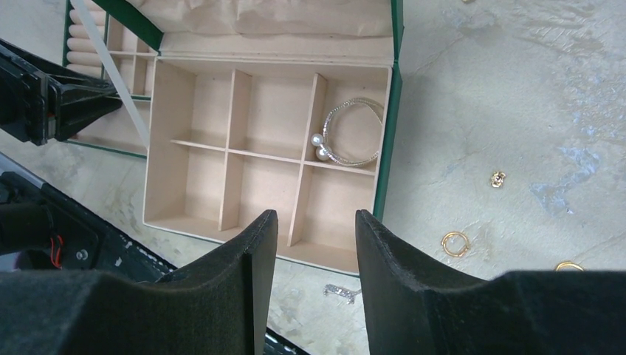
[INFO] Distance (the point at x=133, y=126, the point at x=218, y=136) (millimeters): 128
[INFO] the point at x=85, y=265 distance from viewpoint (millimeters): 415
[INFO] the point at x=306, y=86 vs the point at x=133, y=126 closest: point at x=306, y=86
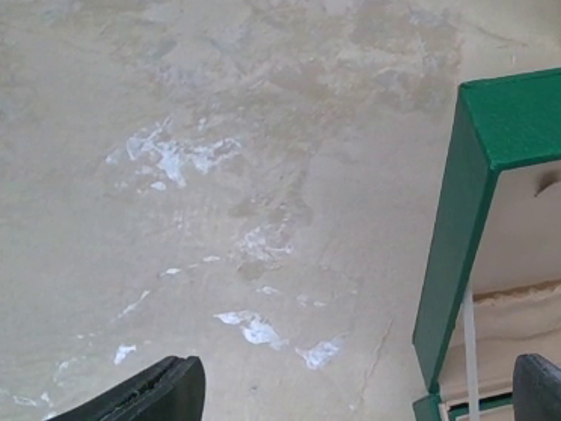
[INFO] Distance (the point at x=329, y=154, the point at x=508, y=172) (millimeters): 241
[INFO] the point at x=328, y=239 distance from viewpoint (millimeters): 380
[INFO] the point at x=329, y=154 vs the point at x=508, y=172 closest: point at x=508, y=172
